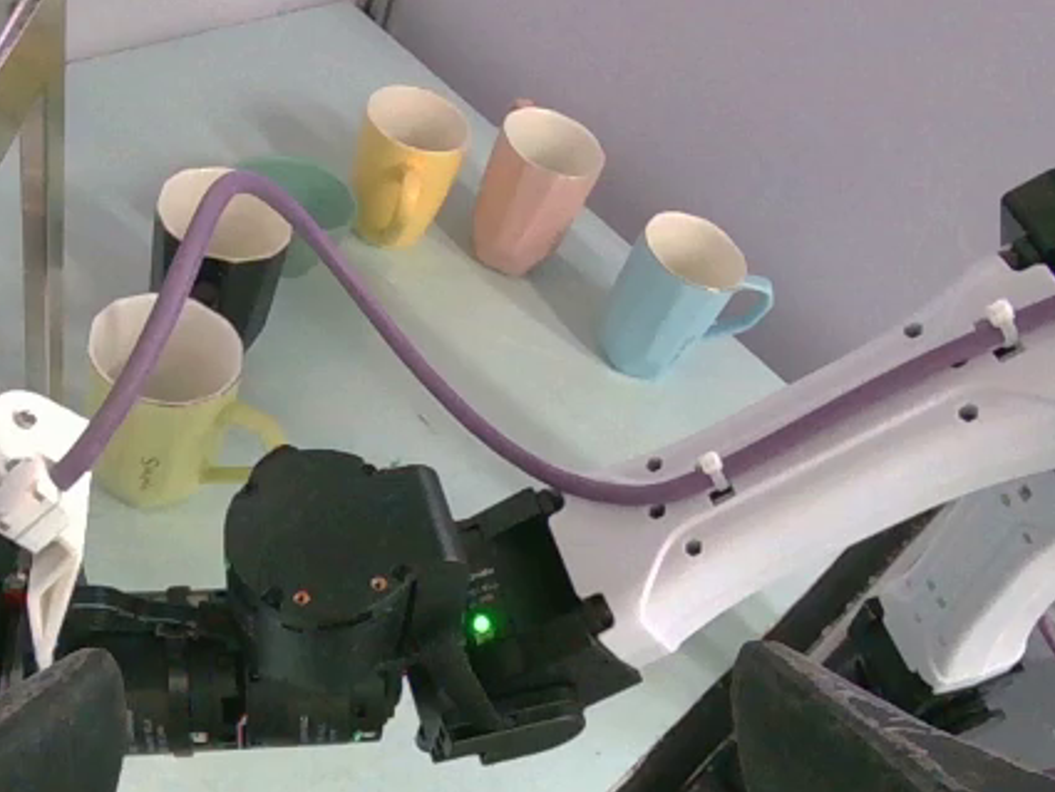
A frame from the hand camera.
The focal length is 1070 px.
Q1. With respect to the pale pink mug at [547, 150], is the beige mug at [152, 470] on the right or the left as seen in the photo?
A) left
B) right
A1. A)

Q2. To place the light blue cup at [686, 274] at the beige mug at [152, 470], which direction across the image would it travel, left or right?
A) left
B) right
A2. A)

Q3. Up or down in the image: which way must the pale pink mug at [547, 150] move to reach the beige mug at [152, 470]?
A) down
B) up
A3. A)

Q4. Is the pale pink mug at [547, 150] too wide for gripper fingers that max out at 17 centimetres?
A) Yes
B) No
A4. B)

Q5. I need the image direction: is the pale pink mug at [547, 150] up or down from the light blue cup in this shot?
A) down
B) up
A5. B)

